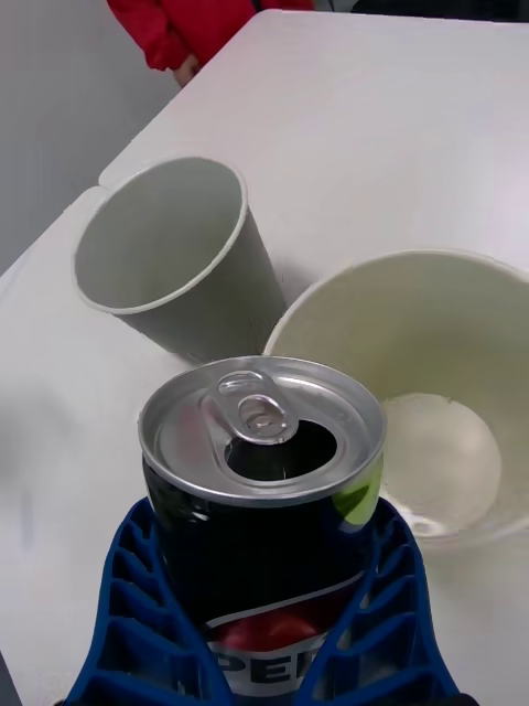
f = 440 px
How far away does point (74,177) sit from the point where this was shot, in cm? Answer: 149.8 cm
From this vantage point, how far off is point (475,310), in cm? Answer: 34.1 cm
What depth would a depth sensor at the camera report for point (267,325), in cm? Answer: 52.1 cm
